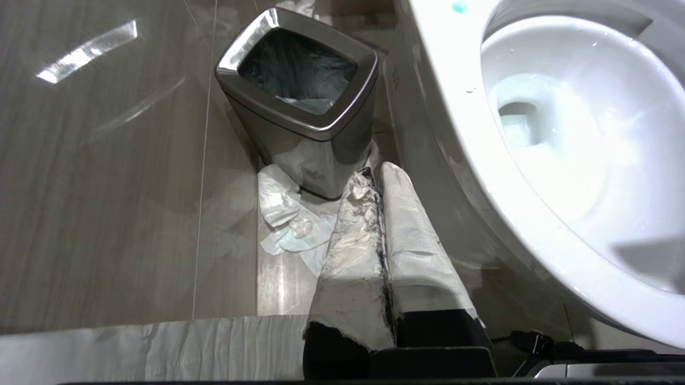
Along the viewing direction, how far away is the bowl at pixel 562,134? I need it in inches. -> 21.1 inches
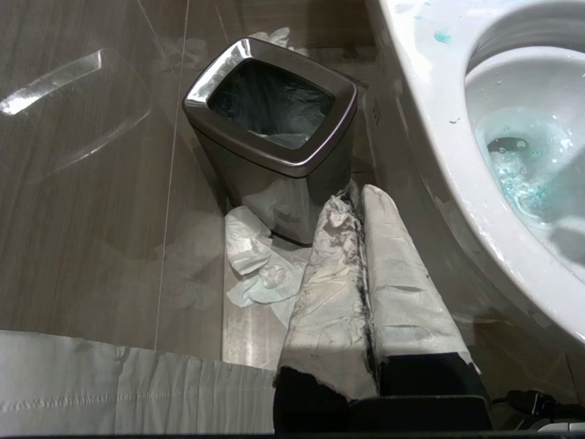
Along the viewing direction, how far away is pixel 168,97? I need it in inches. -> 22.8 inches
